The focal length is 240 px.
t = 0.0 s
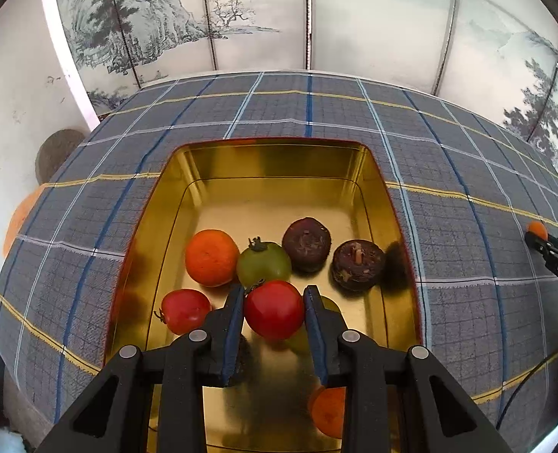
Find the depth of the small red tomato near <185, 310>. 13 cm
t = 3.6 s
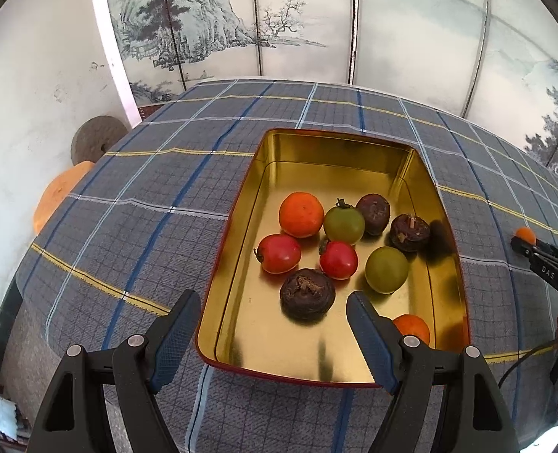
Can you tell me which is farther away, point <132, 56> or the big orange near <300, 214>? point <132, 56>
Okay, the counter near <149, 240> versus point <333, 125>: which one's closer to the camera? the counter near <149, 240>
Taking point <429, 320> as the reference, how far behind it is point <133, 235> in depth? 7 cm
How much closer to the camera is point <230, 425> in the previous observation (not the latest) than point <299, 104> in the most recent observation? 30 cm
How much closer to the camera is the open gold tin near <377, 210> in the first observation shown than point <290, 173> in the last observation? 10 cm
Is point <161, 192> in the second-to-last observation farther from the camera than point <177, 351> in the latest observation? yes
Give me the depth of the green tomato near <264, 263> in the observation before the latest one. 14 cm
